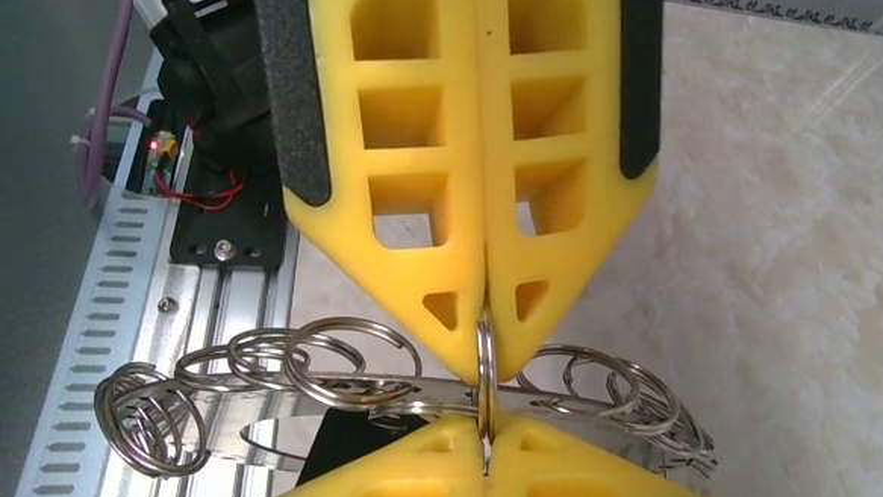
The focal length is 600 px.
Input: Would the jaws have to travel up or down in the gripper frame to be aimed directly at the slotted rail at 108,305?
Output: down
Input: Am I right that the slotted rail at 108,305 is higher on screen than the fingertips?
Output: yep
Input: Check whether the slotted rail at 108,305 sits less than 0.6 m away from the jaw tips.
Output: yep
